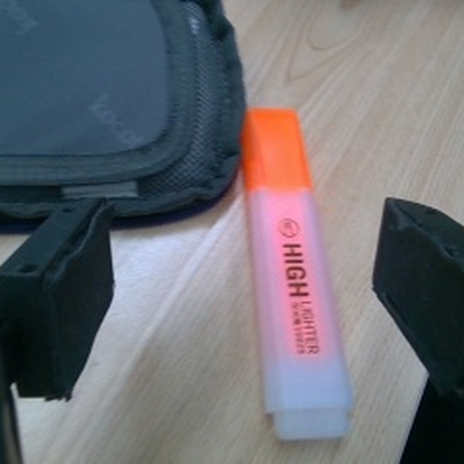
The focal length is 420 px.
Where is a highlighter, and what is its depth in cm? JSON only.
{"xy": [308, 389], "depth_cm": 12.5}
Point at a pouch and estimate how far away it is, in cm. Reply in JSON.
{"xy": [0, 109], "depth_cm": 15.1}
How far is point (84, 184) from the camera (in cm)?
14.9
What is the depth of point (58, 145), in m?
0.151
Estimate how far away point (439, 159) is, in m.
0.186
